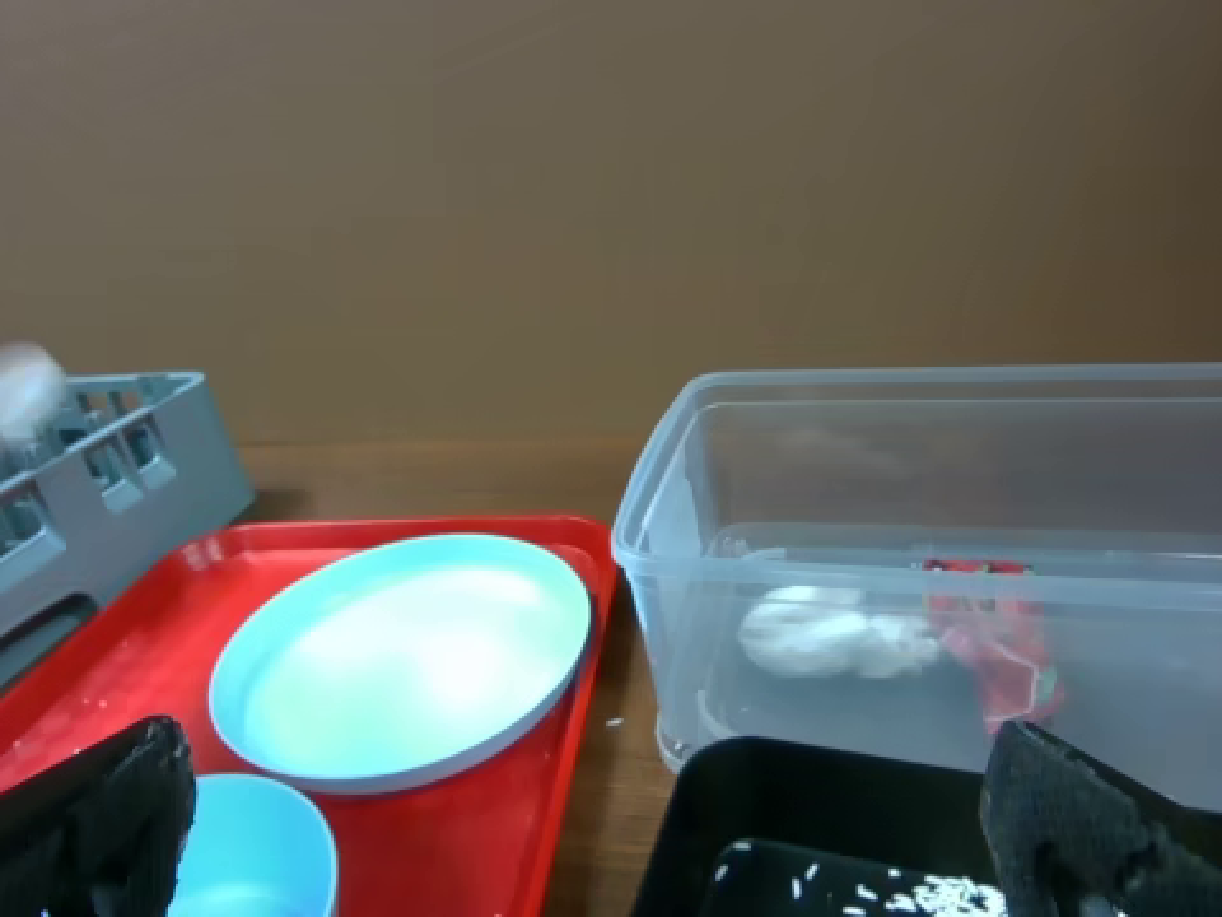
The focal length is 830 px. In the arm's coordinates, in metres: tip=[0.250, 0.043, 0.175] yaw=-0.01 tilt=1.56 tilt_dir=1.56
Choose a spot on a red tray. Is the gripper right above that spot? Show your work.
Red tray: pixel (456, 836)
Where the gripper would land: below the picture
Error right in the picture ~ -0.074 m
Error up in the picture ~ 0.151 m
Picture right, in the arm's axes = (cos(yaw), sin(yaw)) = (cos(-0.01), sin(-0.01)) = (1.000, -0.010)
Picture up, in the arm's axes = (-sin(yaw), cos(yaw)) = (0.010, 1.000)
Move = error right * picture right + error up * picture up = -0.074 * (1.000, -0.010) + 0.151 * (0.010, 1.000) = (-0.072, 0.152) m
Target = tip + move = (0.250, 0.043) + (-0.072, 0.152) = (0.178, 0.195) m
Distance to move = sqrt((-0.072)**2 + 0.152**2) = 0.168 m
Lined up (within 0.02 m)? 0.168 >= 0.02, so no
